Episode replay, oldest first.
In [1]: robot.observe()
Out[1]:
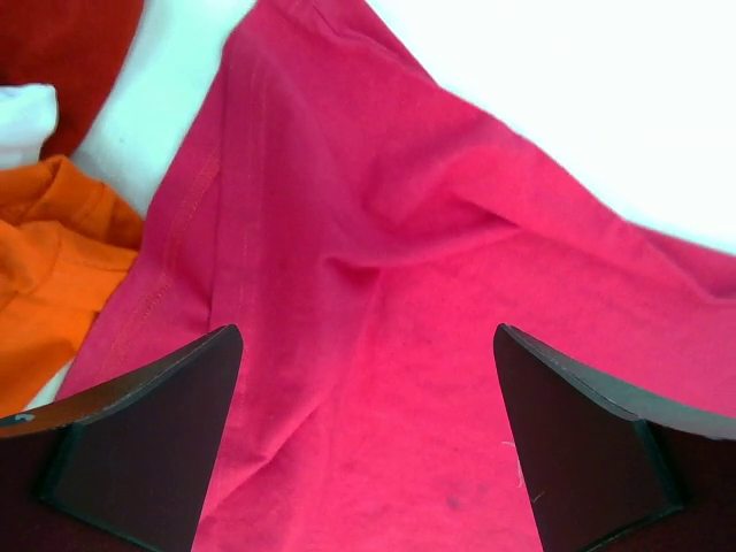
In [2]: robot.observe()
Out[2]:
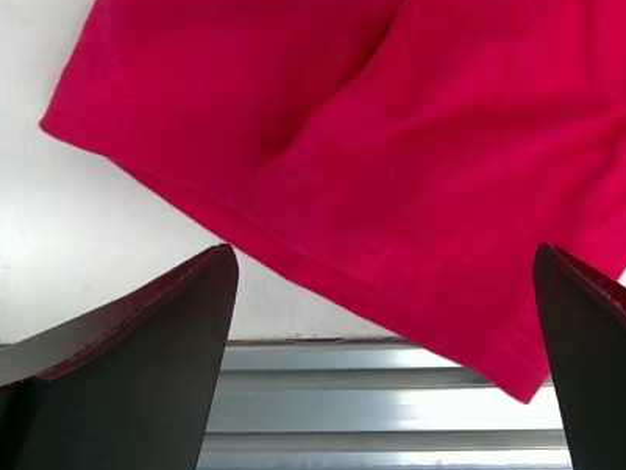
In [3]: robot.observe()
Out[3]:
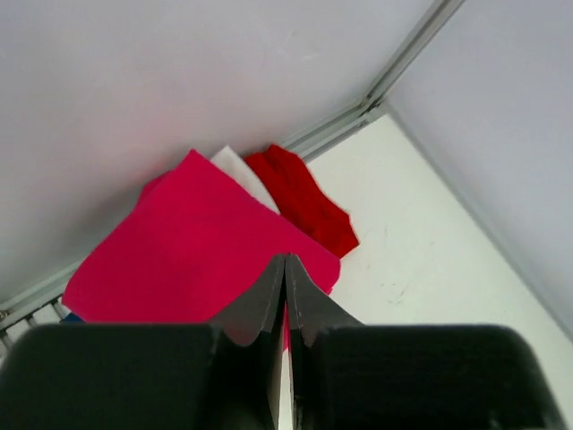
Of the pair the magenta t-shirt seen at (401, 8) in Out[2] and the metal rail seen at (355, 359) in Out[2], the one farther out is the metal rail.
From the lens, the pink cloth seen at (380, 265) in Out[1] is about 22.6 cm away.
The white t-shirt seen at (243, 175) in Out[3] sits 45.0 cm from the camera.
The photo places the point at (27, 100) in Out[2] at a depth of 25.2 cm.
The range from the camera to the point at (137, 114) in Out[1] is 22.2 cm.
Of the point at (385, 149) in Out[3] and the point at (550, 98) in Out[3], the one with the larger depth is the point at (385, 149) in Out[3].
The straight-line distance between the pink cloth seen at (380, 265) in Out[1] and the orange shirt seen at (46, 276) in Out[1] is 14.4 cm.
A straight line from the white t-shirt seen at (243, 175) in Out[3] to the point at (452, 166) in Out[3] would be 45.2 cm long.
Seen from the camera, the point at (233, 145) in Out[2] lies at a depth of 23.3 cm.
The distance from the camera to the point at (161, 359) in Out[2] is 10.9 cm.
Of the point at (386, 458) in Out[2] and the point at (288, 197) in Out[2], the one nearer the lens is the point at (288, 197) in Out[2].
